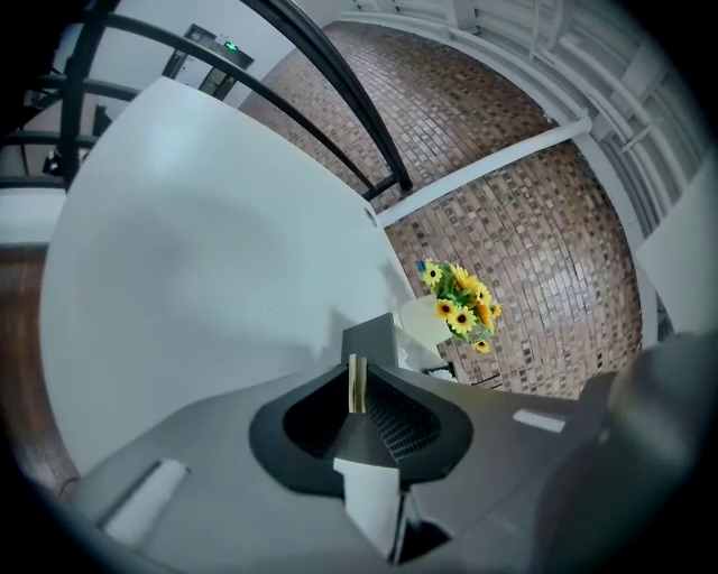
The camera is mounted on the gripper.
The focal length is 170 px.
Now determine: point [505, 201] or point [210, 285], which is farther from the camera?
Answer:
point [505, 201]
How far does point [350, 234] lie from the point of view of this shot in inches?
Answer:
11.1 inches
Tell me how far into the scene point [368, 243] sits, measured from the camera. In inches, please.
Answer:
13.4 inches
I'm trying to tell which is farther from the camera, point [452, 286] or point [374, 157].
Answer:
point [374, 157]
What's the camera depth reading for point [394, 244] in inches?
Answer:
45.8 inches
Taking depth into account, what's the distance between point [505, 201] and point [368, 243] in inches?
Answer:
44.1 inches
